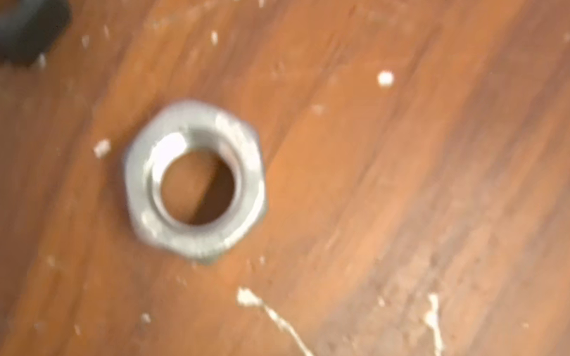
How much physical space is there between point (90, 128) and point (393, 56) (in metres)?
0.059

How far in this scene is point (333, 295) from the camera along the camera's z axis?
0.304 ft

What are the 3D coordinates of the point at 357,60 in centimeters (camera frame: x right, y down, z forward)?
(1.2, -2.0, 9.8)

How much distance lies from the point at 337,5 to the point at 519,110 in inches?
1.54

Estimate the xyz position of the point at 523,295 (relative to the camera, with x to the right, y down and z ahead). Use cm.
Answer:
(4.5, 2.2, 10.0)

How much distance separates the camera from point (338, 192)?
0.312 feet

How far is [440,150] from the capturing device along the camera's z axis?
0.327ft

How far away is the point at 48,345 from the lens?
0.269 ft

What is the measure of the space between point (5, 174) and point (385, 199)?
73 mm

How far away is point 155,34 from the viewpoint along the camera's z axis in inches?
3.62

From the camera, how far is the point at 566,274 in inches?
4.00

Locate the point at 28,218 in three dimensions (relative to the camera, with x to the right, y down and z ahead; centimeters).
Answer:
(-4.9, 0.7, 8.4)

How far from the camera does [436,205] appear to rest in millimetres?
98

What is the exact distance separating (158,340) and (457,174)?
0.212 ft

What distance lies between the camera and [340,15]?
99 millimetres

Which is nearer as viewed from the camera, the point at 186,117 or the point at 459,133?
the point at 186,117

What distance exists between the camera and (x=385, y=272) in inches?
3.75

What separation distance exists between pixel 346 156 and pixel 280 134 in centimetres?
1.3

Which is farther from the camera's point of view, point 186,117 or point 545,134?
point 545,134

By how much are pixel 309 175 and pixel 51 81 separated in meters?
0.052
